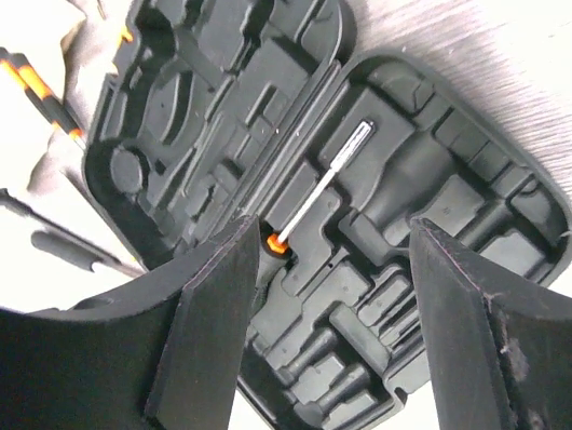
Can you confirm the orange-and-black screwdriver at pixel (15,65) lies to the right of the end effector? Reply YES or NO.
Answer:
NO
How far ahead along the tool axis is the orange-and-black screwdriver at pixel (15,65) from the TCP, in cm?
Answer:
24.4 cm
